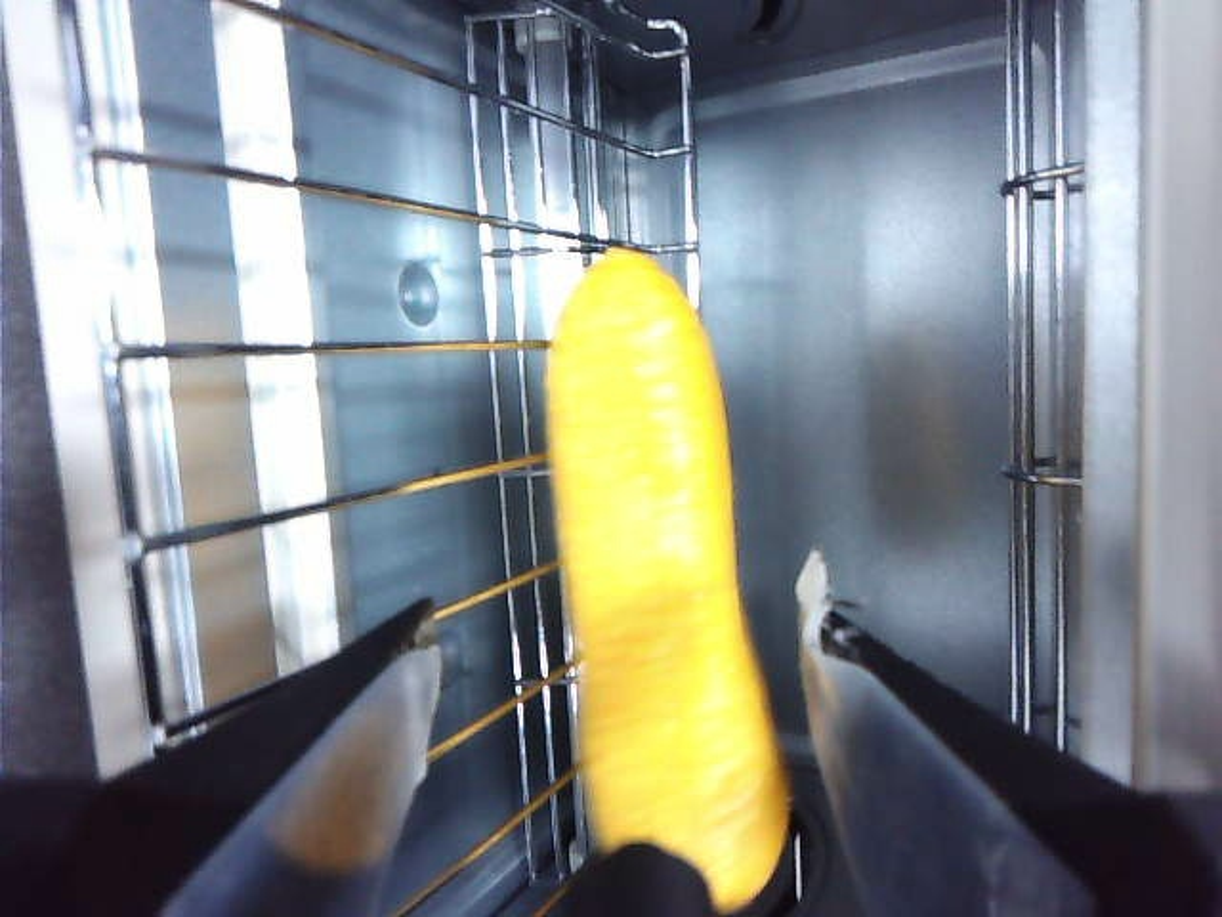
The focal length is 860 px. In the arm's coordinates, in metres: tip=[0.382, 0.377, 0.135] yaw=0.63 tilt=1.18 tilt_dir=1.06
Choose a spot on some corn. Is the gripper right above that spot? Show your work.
Corn: at (659, 610)
Spot straight below the gripper: (625, 622)
Offset right in the image: about -0.003 m
Offset up in the image: about 0.002 m
Image right, in the arm's axes = (cos(yaw), sin(yaw)) = (cos(0.63), sin(0.63)) = (0.808, 0.589)
Image up, in the arm's axes = (-sin(yaw), cos(yaw)) = (-0.589, 0.808)
Move = offset right * image right + offset up * image up = -0.003 * (0.808, 0.589) + 0.002 * (-0.589, 0.808) = (-0.004, 0.000) m
Target = tip + move = (0.382, 0.377) + (-0.004, 0.000) = (0.378, 0.377) m
Length of the move = sqrt((-0.004)^2 + 0.000^2) = 0.004 m
Lined up (within 0.02 m)? 0.004 < 0.02, so yes
